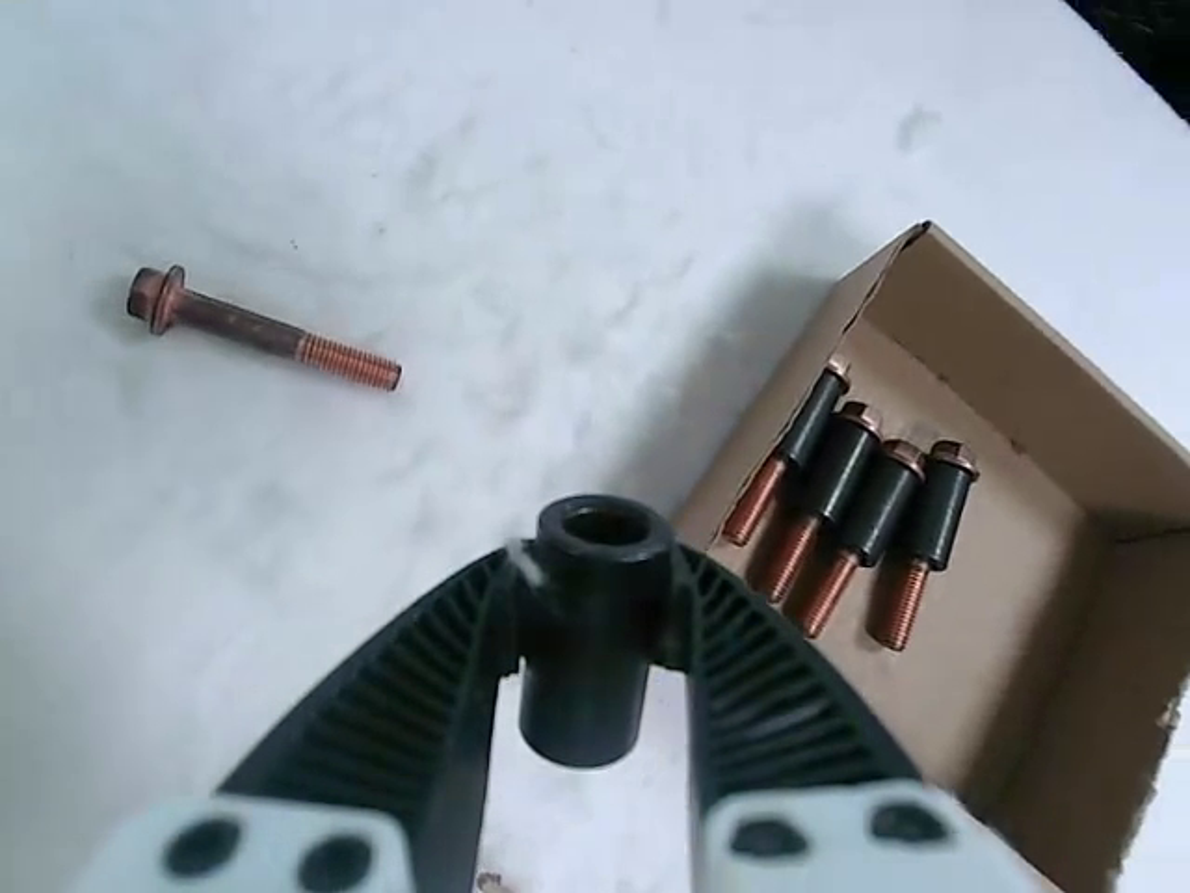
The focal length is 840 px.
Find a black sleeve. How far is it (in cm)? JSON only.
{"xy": [592, 685], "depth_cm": 12.6}
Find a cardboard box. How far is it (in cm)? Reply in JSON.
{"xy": [1014, 382], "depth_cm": 29.0}
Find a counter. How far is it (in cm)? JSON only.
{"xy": [484, 131], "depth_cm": 27.9}
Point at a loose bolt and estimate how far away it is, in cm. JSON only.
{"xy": [261, 332], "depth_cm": 23.5}
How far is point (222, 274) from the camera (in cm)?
24.4
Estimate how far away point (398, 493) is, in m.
0.245
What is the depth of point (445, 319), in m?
0.261
